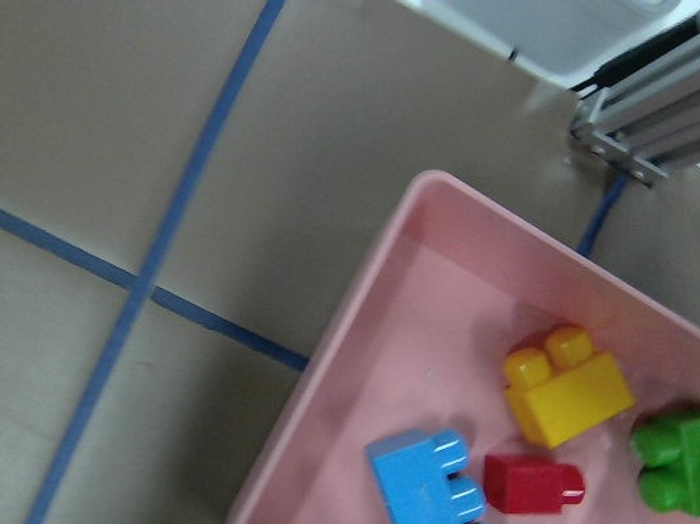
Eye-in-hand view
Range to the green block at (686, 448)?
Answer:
383 millimeters.
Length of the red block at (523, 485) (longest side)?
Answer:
60 millimeters.
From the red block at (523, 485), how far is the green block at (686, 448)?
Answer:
109 millimeters.
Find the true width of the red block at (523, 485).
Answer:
36 millimeters.
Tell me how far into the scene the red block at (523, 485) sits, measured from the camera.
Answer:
370 millimeters.
